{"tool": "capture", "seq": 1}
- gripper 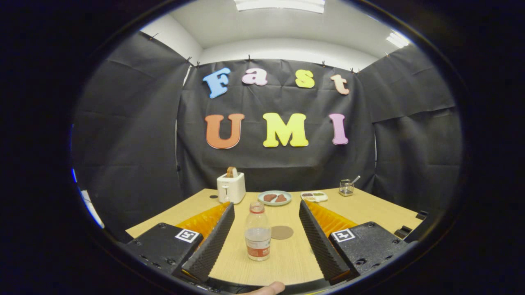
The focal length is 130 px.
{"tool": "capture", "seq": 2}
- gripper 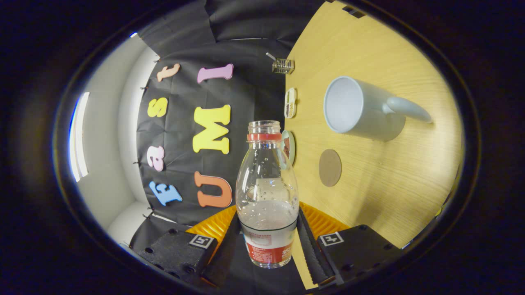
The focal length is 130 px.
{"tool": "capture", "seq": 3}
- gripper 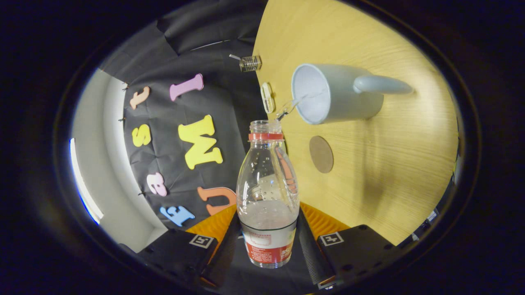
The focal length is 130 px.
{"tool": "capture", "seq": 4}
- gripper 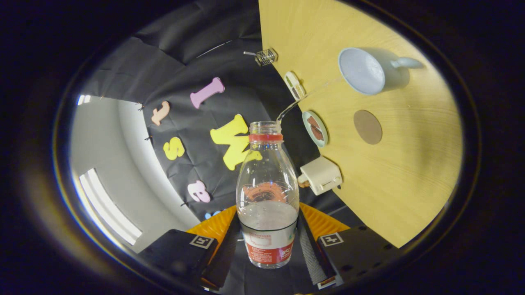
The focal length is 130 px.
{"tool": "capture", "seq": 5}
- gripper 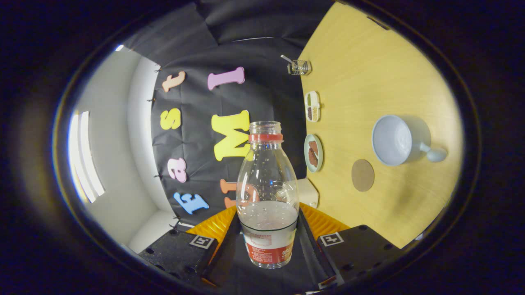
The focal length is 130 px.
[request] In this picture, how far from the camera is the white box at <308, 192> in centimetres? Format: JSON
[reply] {"result_cm": 57.1}
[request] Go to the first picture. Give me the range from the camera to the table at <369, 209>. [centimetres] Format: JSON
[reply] {"result_cm": 43.9}
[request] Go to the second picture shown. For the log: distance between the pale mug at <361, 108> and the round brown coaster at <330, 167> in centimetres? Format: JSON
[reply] {"result_cm": 21.3}
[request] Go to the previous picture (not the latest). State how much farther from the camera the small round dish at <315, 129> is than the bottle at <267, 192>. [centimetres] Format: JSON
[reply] {"result_cm": 44.7}
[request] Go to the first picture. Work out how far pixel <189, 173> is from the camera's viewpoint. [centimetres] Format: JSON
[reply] {"result_cm": 95.5}
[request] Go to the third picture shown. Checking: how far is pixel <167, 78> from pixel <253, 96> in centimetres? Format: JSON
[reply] {"result_cm": 78.0}
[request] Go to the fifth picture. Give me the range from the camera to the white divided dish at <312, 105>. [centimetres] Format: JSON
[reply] {"result_cm": 54.1}
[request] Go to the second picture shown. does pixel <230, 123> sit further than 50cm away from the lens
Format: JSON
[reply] {"result": true}
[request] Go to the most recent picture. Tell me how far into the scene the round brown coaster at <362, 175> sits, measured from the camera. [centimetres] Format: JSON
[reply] {"result_cm": 26.4}
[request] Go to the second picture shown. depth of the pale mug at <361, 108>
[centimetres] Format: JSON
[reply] {"result_cm": 8.9}
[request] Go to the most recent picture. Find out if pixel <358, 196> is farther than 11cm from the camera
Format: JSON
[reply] {"result": true}
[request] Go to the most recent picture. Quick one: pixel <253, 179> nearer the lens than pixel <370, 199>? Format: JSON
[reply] {"result": true}
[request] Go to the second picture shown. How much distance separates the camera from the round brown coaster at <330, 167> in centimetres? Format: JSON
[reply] {"result_cm": 27.5}
